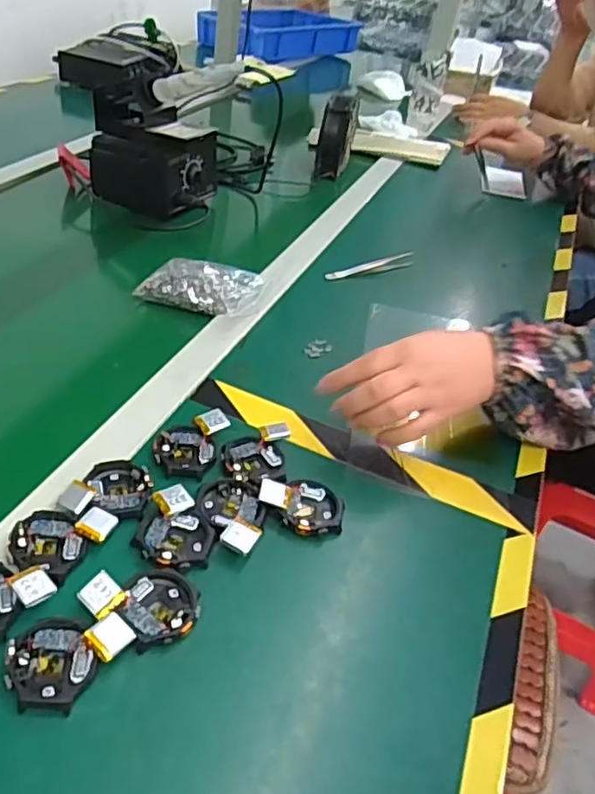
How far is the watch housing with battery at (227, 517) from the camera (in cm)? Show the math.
Edge pixels: (204, 485), (251, 552)
Actual size ≈ 5.7 cm
Size in pixels = sqrt((251 - 204)^2 + (552 - 485)^2) = 82 px
Focal length ≈ 650 px
Depth = focal length * actual size / size in pixels = 650 * 5.7 / 82 = 45.2 cm
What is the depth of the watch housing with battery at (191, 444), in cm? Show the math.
Edge pixels: (155, 462), (229, 419)
Actual size ≈ 6.7 cm
Size in pixels = sqrt((229 - 155)^2 + (462 - 419)^2) = 86 px
Depth = focal length * actual size / size in pixels = 650 * 6.7 / 86 = 50.6 cm
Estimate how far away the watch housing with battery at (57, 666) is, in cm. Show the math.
Edge pixels: (3, 661), (100, 661)
Actual size ≈ 5.4 cm
Size in pixels = 100 - 3 = 97 px
Depth = focal length * actual size / size in pixels = 650 * 5.4 / 97 = 36.2 cm
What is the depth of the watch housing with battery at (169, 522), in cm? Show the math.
Edge pixels: (177, 484), (177, 570)
Actual size ≈ 5.9 cm
Size in pixels = 570 - 484 = 86 px
Depth = focal length * actual size / size in pixels = 650 * 5.9 / 86 = 44.6 cm
